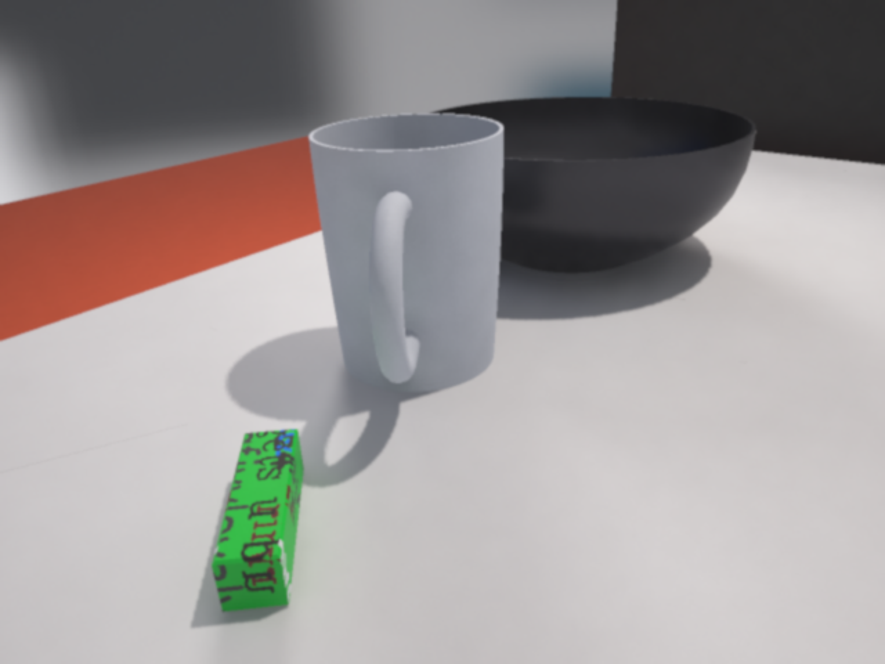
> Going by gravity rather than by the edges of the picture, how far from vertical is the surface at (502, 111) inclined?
2 degrees
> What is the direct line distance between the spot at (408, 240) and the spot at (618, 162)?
112 millimeters
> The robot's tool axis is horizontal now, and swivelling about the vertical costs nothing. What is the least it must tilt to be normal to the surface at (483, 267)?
3 degrees
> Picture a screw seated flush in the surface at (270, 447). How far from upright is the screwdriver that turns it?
0 degrees
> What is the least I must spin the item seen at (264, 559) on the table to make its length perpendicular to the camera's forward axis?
84 degrees
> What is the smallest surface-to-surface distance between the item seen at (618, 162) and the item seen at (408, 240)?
24 millimeters
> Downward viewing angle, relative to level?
26 degrees
